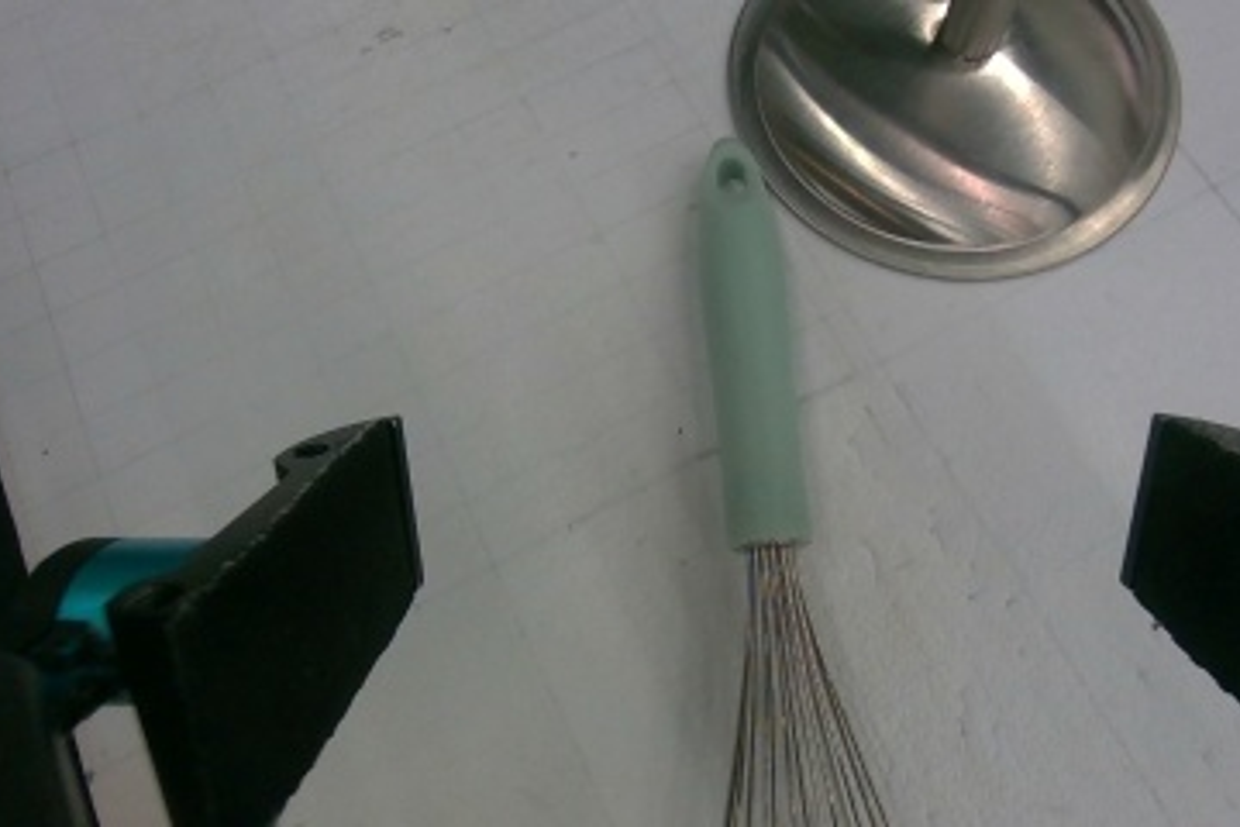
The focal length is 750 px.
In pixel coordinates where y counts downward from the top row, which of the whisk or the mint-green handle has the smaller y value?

The mint-green handle

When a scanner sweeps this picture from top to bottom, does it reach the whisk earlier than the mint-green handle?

No

